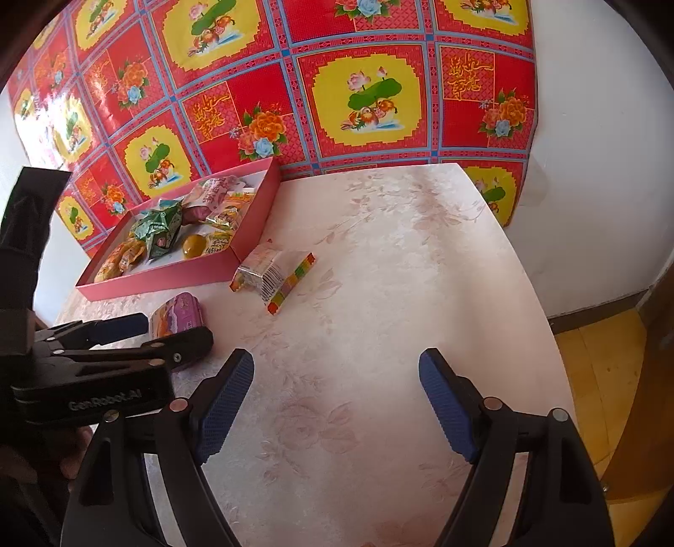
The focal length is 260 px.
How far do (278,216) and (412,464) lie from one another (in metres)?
0.234

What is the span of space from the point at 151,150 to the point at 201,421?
36.7 cm

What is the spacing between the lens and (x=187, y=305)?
0.167 meters

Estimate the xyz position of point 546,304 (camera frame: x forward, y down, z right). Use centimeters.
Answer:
(46.3, 5.2, 49.3)

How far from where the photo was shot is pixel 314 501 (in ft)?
0.295

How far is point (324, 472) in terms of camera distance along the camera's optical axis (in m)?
0.100

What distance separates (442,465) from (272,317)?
0.440ft

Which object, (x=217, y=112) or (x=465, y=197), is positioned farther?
(x=217, y=112)

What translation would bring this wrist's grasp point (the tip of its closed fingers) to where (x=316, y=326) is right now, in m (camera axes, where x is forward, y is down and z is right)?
(0.027, -0.009, -0.014)

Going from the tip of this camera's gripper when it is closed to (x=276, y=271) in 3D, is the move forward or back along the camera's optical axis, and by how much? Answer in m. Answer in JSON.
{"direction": "forward", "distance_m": 0.040}

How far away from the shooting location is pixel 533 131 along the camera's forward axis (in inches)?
8.66

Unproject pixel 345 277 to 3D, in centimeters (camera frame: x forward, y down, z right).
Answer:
(17.7, -0.3, 0.5)

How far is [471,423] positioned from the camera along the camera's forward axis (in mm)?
62

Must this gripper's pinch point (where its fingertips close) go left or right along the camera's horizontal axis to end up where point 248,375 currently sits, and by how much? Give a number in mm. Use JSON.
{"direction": "left", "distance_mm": 42}

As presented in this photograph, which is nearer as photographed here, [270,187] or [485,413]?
[485,413]

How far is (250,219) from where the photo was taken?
206mm

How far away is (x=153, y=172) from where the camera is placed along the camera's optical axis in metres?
0.282

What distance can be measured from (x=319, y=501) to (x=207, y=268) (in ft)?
0.578

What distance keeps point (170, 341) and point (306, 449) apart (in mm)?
91

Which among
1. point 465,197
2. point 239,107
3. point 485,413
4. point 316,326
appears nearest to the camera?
point 485,413

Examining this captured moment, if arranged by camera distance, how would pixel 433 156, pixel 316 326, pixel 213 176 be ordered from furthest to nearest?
pixel 213 176, pixel 433 156, pixel 316 326

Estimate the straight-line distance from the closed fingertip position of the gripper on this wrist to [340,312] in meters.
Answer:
0.035

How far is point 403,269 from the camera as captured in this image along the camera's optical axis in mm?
170

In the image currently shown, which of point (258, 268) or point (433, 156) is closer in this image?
point (258, 268)

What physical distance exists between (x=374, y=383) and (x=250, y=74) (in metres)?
0.309

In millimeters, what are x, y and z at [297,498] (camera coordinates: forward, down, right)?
(92, 105, -20)

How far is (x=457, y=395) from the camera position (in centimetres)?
7.6
